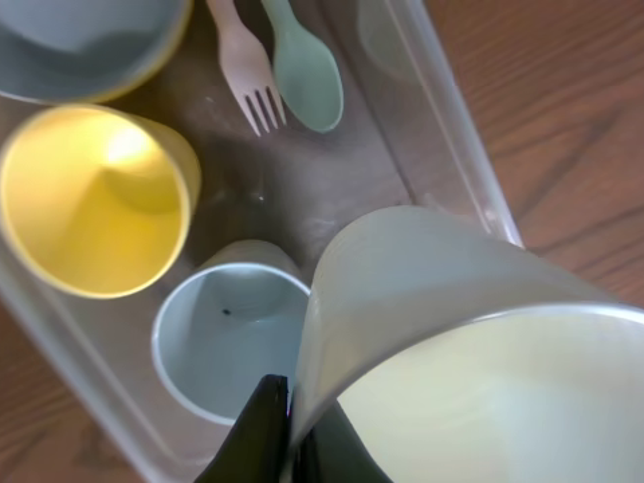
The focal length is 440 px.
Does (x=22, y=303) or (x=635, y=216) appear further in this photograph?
(x=635, y=216)

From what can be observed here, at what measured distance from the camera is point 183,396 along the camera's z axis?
0.618 feet

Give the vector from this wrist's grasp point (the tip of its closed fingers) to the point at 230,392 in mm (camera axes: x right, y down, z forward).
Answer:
(-36, 41, 117)

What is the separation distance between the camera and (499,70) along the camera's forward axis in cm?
25.1

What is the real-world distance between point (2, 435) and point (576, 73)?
43.0 centimetres

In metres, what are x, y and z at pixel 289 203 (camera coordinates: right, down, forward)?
(-0.020, -0.023, 0.258)

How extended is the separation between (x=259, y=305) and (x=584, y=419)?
0.617 ft

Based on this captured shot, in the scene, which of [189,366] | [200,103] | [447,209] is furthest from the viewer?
[447,209]

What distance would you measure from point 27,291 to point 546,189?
0.33 metres

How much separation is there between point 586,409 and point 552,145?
188 millimetres

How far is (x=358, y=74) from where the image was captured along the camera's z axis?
244 millimetres

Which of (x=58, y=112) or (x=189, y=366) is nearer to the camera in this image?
(x=58, y=112)

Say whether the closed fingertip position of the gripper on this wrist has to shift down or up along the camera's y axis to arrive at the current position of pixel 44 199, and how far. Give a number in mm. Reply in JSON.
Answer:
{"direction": "up", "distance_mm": 53}

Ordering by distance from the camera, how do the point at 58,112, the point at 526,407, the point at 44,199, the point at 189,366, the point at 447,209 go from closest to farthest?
the point at 526,407 < the point at 58,112 < the point at 44,199 < the point at 189,366 < the point at 447,209

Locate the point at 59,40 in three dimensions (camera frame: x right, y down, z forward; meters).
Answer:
(-0.139, -0.106, 0.217)

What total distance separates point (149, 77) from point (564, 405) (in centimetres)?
23.8

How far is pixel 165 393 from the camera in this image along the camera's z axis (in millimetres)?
283

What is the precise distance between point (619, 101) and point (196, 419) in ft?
1.07

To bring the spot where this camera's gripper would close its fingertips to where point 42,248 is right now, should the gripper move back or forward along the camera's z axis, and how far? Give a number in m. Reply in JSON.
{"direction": "forward", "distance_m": 0.076}

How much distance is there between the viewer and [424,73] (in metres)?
0.25

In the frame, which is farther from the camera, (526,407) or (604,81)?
(604,81)

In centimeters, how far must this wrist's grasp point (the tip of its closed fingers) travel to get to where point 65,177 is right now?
16.4

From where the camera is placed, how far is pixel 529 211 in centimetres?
27.3

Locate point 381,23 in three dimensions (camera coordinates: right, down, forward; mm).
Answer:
(32, -118, 239)

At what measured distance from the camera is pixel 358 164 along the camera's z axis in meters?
0.26

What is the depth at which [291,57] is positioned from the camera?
237mm

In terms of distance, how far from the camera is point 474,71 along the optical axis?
25.0cm
